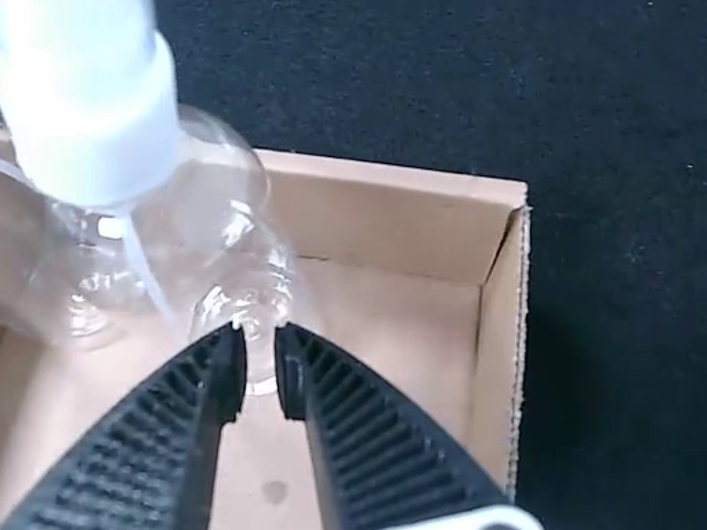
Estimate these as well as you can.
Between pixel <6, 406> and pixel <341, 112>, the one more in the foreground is pixel <6, 406>.
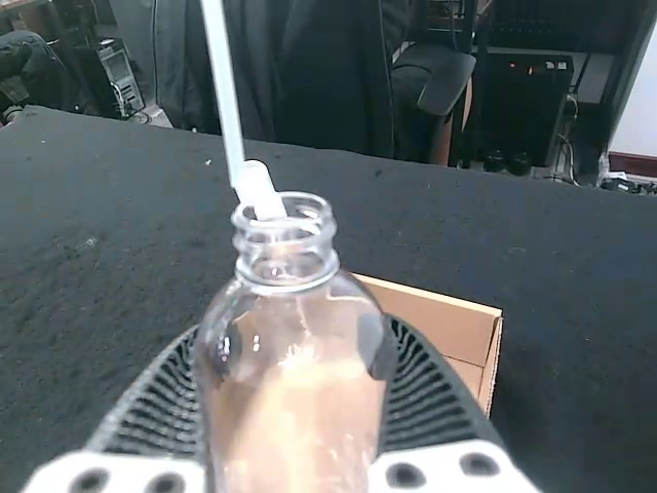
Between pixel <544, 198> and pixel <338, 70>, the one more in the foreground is pixel <544, 198>.
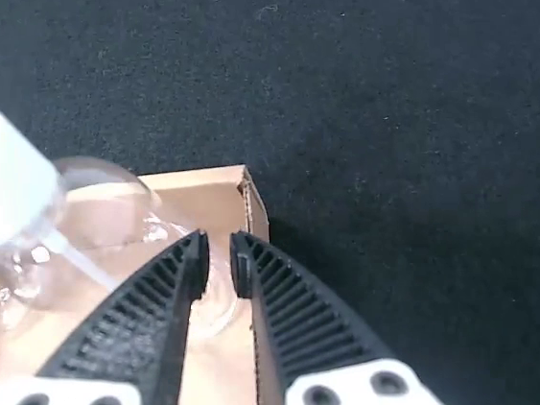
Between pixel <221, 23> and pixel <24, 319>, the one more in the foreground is pixel <24, 319>.
